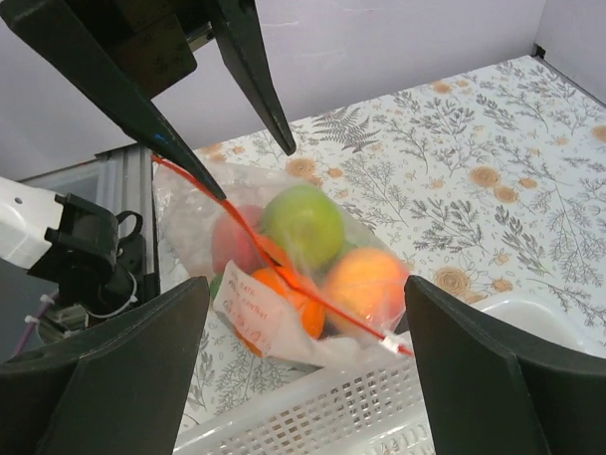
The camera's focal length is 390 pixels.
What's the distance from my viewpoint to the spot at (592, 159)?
532 mm
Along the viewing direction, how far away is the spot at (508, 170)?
540 mm
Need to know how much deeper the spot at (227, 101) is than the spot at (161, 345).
561 mm
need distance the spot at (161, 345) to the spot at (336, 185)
479 mm
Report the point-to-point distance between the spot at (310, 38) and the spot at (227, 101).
170 mm
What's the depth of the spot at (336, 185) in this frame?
567 mm
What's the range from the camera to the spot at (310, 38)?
623 mm
